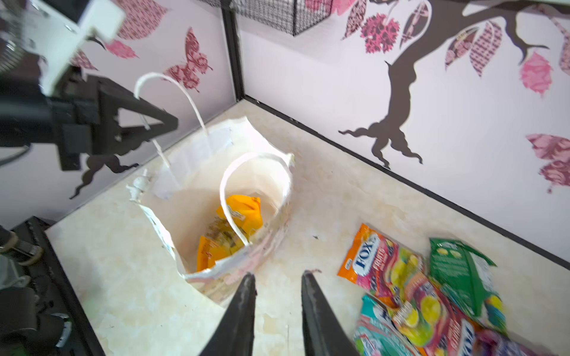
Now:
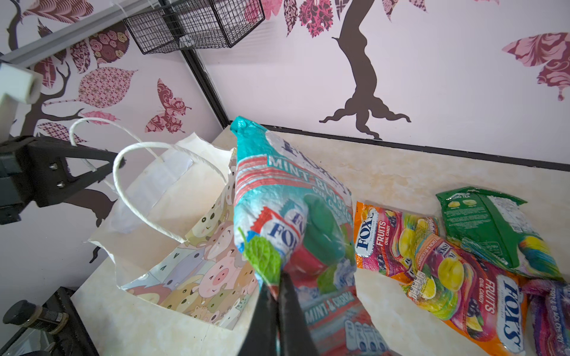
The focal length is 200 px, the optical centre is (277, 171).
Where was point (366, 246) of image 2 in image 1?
[363, 266]
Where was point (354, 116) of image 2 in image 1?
[373, 139]
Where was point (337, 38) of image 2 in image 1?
[390, 64]
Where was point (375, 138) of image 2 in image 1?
[385, 166]
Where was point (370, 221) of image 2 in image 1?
[372, 245]
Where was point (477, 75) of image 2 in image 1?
[495, 148]
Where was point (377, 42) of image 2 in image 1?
[425, 84]
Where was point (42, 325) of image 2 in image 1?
[15, 255]
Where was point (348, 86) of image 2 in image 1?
[379, 110]
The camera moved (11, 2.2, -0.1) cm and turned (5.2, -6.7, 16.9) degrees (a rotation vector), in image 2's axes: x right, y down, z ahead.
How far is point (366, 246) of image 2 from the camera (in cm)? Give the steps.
Match in image 1: (363, 266)
Lens distortion: small, but non-square pixels can throw off triangulation
Depth by eye ≈ 37.7 cm
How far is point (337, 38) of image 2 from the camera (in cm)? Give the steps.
Match in image 1: (390, 64)
Lens distortion: small, but non-square pixels can throw off triangulation
Depth by eye ≈ 48.4 cm
